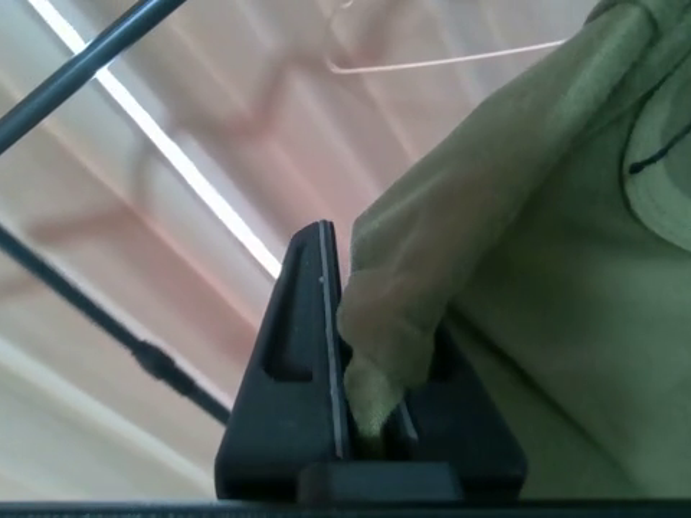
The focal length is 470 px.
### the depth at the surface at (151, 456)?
Somewhere near 92 centimeters.

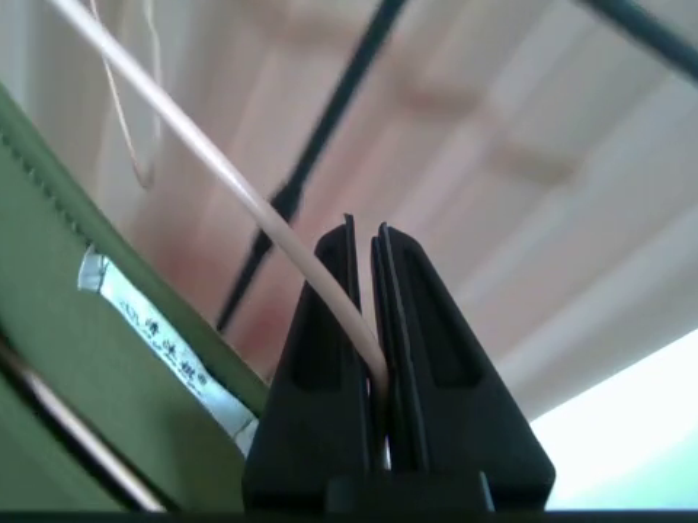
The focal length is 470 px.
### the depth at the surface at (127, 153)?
Somewhere near 70 centimeters.

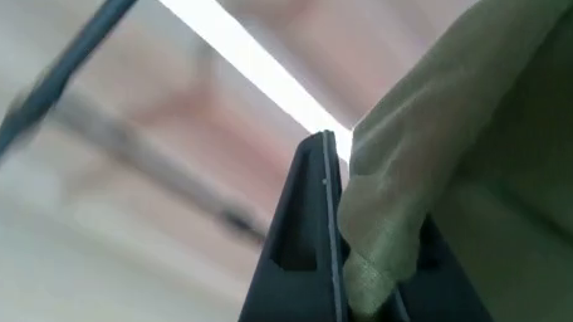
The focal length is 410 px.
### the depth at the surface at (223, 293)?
Somewhere near 99 centimeters.

